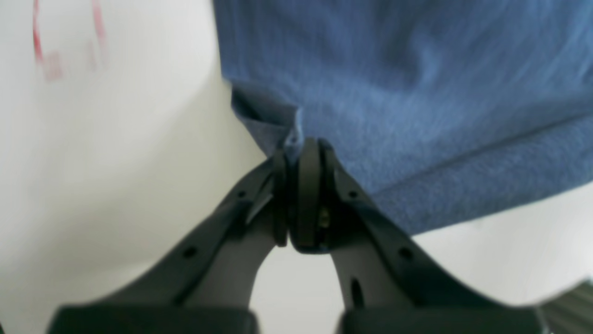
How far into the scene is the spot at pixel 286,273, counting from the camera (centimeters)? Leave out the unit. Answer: 23.7
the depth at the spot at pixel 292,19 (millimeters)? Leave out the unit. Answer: 205
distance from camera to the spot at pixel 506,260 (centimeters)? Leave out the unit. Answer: 22.3
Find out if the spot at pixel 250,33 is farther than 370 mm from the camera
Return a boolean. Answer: false
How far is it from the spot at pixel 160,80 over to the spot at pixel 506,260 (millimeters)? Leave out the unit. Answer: 369
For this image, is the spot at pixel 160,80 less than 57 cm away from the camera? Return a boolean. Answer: true
